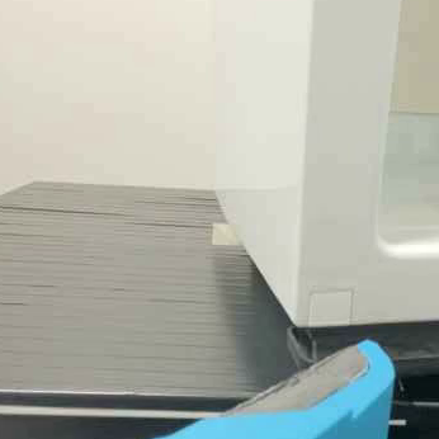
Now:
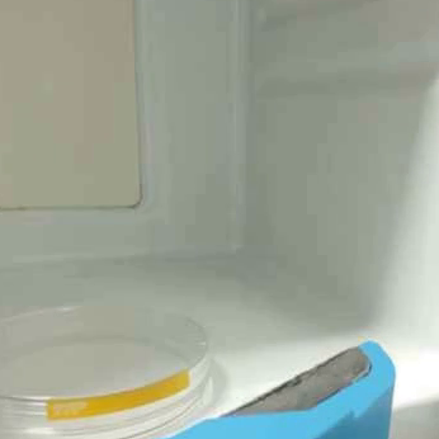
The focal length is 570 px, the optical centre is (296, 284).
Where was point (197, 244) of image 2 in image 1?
out of view
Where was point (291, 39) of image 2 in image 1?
out of view
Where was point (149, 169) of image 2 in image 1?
out of view
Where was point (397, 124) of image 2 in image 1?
out of view
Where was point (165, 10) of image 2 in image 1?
out of view
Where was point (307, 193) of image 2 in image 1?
out of view
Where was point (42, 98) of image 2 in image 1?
[407, 19]
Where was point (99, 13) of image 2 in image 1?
out of view
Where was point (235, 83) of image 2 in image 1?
out of view
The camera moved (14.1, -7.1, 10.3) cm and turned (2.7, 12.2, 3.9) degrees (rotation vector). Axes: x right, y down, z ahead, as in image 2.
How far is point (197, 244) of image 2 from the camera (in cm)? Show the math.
Match in image 1: out of view, so can't triangulate
Depth by eye: about 45.0 cm
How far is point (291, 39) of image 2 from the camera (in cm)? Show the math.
Match in image 1: out of view, so can't triangulate
Depth by eye: about 36.8 cm
